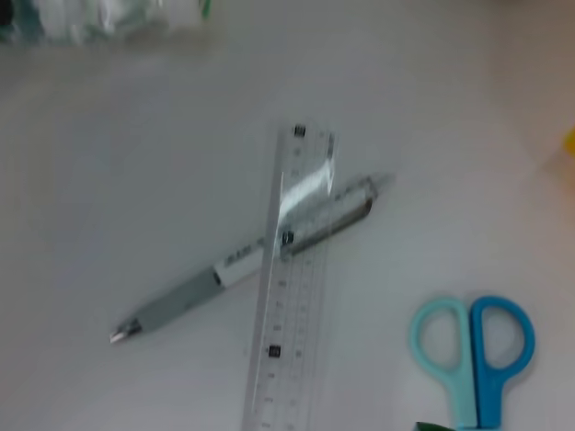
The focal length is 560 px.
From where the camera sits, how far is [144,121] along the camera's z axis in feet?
0.944

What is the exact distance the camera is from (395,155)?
27.5 cm

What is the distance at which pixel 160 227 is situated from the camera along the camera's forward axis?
0.272m

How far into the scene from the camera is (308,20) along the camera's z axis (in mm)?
297

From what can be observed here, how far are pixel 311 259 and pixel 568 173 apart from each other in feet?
0.426

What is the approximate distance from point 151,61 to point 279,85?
0.227 feet

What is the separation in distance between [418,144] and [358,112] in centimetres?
3.4

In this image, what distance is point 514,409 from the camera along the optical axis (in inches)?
9.50

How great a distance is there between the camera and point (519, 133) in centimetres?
27.5

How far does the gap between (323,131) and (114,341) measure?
0.141 m

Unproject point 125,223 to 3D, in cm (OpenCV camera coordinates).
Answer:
(-7.9, 0.4, 27.4)

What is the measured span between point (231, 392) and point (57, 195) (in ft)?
0.426

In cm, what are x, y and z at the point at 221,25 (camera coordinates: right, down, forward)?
(-3.5, -10.2, 30.0)

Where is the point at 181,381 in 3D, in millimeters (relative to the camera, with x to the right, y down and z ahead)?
(-47, 75, 252)

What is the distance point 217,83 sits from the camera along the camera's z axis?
291mm

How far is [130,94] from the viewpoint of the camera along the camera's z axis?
0.292 metres

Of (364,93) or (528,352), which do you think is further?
(364,93)

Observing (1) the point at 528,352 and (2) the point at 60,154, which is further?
(2) the point at 60,154

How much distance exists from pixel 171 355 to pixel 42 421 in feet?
0.206

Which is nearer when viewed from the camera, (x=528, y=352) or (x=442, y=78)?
(x=528, y=352)

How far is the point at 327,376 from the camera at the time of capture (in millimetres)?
249
